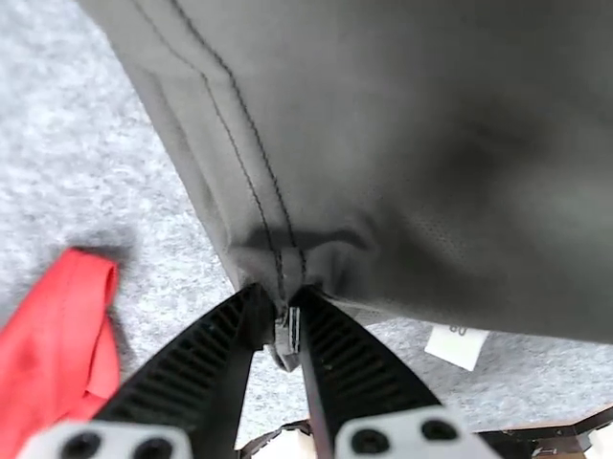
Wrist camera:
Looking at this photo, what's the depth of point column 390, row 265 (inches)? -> Approximately 5.8 inches.
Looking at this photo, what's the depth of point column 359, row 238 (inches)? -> Approximately 5.7 inches.
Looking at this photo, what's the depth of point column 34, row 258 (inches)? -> Approximately 5.9 inches.
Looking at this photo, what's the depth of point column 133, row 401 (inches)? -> Approximately 3.3 inches.
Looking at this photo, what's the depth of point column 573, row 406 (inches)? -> Approximately 10.6 inches.
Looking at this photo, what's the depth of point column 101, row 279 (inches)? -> Approximately 5.3 inches.
